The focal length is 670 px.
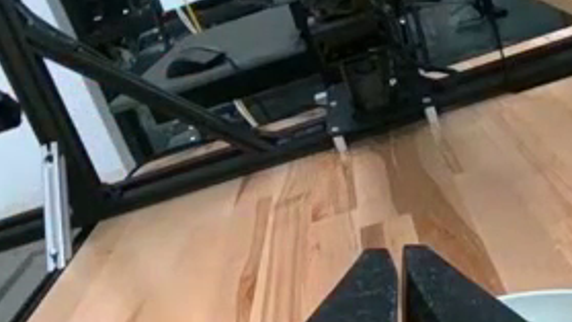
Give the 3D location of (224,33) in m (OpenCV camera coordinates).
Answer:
(-0.118, -0.250, 1.323)

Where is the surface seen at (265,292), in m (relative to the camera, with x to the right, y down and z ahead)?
(-0.015, 0.101, 0.514)

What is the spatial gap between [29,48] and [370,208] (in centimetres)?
41.5

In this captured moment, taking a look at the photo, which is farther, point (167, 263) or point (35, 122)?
point (35, 122)

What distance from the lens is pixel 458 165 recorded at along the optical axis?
0.600 meters

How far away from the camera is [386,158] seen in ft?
2.209

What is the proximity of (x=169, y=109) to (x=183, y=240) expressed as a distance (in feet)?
0.564

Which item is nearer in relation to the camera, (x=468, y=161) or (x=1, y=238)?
(x=468, y=161)

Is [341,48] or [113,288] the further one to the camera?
[341,48]

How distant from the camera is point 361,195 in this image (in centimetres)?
61.0

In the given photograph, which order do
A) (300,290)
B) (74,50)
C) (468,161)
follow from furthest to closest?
(74,50)
(468,161)
(300,290)

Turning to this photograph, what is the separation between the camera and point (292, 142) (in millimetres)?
767

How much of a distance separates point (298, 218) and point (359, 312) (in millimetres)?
539

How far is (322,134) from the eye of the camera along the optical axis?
0.759m

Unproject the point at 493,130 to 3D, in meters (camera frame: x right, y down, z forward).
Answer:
(0.205, -0.030, 0.645)

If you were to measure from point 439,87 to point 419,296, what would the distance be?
0.697m

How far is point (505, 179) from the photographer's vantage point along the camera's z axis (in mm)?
543

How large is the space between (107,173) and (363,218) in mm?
390

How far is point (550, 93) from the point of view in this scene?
679 mm

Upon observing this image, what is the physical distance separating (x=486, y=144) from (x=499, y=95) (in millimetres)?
133

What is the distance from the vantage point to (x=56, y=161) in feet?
2.469

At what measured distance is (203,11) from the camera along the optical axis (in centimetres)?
303.7

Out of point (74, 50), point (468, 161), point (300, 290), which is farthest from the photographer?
point (74, 50)
